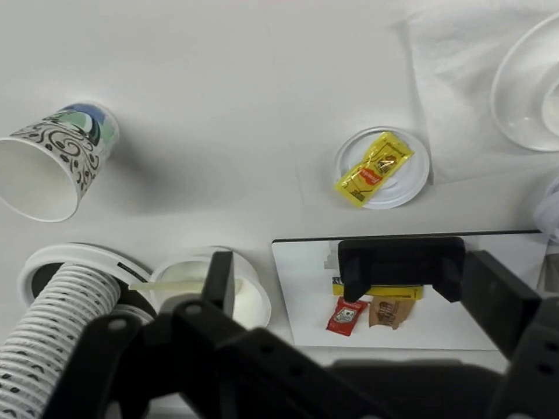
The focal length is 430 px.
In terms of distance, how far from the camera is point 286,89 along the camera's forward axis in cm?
40.5

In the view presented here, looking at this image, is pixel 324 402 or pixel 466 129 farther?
pixel 466 129

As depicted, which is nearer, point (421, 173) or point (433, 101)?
point (433, 101)

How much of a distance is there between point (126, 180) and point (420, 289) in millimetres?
376

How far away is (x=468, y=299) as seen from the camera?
0.515 ft

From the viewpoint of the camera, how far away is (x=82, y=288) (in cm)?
52.8

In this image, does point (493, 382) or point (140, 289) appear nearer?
point (493, 382)

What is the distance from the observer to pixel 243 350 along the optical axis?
0.297ft

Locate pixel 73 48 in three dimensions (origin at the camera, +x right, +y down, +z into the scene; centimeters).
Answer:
(-19.9, -15.5, 40.8)

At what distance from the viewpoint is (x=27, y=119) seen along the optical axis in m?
0.46

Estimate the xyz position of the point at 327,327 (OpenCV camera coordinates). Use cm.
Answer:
(6.5, 16.0, 58.0)

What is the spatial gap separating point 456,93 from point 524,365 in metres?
0.34

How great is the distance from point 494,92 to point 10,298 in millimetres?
726

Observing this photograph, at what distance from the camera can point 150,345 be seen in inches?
4.26

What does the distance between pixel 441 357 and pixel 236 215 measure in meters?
0.35

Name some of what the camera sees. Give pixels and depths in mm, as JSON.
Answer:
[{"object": "black holder", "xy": [402, 259], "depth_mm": 481}, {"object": "yellow packet", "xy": [378, 168], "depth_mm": 430}, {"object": "tray", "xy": [308, 326], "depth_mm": 603}, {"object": "spoon", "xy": [166, 286], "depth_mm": 531}]

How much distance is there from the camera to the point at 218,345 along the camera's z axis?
0.307ft

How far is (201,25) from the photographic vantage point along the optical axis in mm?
380
